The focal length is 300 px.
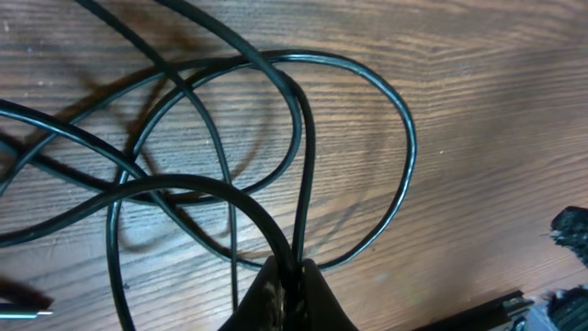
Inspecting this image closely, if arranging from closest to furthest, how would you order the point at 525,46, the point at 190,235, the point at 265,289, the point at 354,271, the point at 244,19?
1. the point at 265,289
2. the point at 244,19
3. the point at 190,235
4. the point at 525,46
5. the point at 354,271

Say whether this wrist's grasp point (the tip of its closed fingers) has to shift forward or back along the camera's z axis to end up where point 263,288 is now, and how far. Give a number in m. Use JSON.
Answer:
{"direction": "back", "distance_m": 0.025}

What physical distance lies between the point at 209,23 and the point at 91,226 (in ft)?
0.365

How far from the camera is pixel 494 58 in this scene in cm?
18.5

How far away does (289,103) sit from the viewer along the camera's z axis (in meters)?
0.144

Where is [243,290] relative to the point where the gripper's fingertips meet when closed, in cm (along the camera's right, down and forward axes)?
(-3.4, 5.1, 10.8)

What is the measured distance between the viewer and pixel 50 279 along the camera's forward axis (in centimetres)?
15.0

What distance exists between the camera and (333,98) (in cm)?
15.8

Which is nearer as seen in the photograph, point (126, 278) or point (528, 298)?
point (126, 278)

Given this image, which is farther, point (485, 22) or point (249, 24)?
point (485, 22)

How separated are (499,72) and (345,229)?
5.68 inches

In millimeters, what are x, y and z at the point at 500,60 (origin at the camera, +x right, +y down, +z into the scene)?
(130, -67, 187)

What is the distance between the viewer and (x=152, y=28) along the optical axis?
0.115m

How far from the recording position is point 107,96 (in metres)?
0.120

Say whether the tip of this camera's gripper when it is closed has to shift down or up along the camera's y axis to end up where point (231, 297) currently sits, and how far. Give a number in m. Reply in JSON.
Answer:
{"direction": "down", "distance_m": 0.055}

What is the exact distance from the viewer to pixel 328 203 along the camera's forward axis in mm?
193

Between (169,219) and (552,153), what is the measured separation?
314mm

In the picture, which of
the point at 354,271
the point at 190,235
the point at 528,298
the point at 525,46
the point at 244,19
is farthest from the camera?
the point at 528,298

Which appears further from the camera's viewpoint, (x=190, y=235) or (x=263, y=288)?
(x=190, y=235)

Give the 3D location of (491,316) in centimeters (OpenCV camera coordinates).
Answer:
(24.0, 18.3, 35.9)

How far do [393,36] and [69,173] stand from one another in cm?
16.7

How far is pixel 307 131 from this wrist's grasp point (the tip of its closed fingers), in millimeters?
76

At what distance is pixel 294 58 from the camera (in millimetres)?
139

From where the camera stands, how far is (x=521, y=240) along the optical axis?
320 mm

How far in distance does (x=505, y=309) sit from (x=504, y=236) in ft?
0.439

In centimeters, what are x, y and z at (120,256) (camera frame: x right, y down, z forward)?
(-9.3, 4.8, 15.8)

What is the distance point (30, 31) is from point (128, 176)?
64 millimetres
